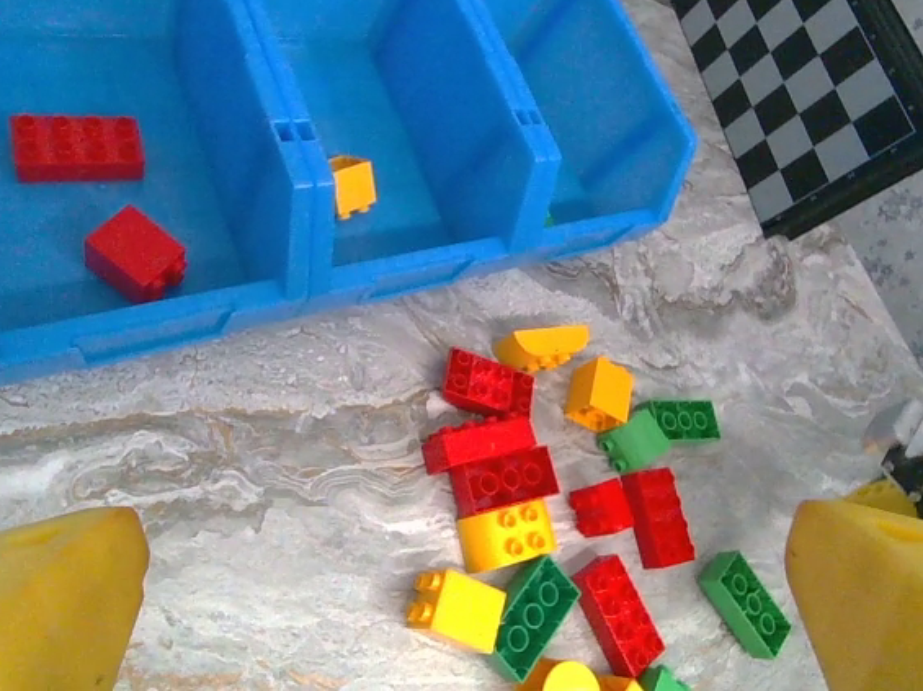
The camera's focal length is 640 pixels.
Would pushing the green brick at x=731, y=585 to the left, as seen from the camera, move it toward the red lego at x=131, y=254?
yes
If this photo were flipped horizontally, left to right, would the green brick at x=731, y=585 be on the left or right side of the red lego at x=131, y=254?
left
If detections are sorted by top-left-origin y in descending order, which comes first, the green brick at x=731, y=585 or the red lego at x=131, y=254?
the green brick
